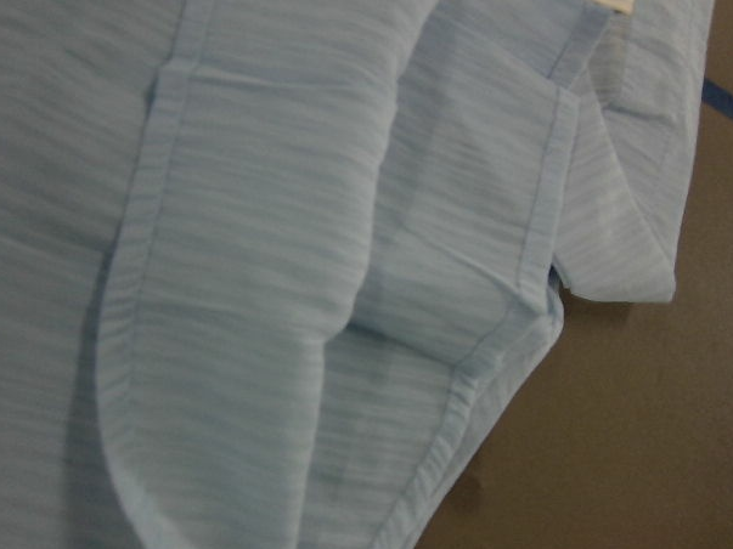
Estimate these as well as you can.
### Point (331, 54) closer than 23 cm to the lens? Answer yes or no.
yes

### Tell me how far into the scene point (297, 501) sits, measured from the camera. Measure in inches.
Point (297, 501) sits about 5.9 in away.

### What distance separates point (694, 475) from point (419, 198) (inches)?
~5.8 in

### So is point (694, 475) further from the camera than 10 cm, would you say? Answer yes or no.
yes

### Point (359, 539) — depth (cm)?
Depth: 15.6 cm.

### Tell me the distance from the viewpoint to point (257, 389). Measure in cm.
I'd estimate 14.7 cm.

